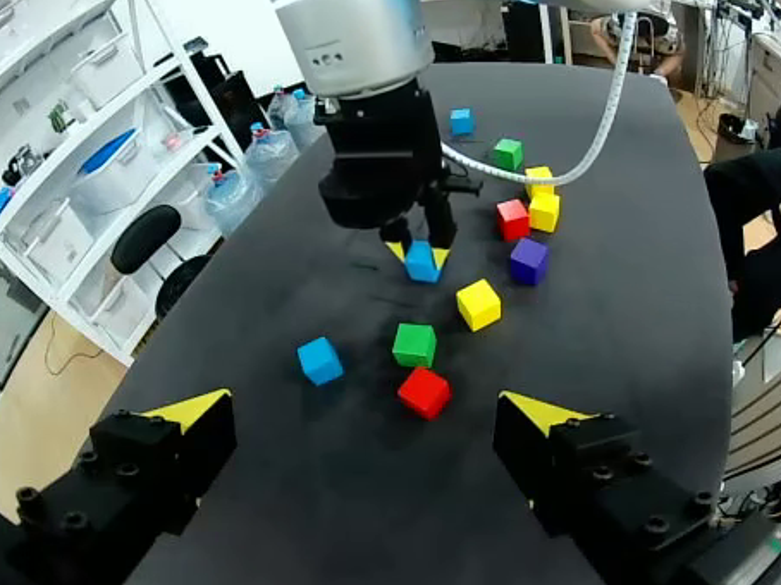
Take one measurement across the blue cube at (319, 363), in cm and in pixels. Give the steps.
Real size ≈ 4.1 cm
Edges: (309, 342), (329, 381)
Apparent size = √((329 − 309)² + (381 − 342)²) = 44 px
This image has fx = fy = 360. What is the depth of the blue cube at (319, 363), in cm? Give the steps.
Distance = focal length × real size / apparent size = 360 × 4.1 / 44 = 33.5 cm
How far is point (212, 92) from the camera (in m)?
1.69
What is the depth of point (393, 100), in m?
0.23
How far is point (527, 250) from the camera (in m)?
0.33
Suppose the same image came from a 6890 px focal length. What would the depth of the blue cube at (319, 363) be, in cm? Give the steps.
Distance = focal length × real size / apparent size = 6890 × 4.1 / 44 = 642.0 cm
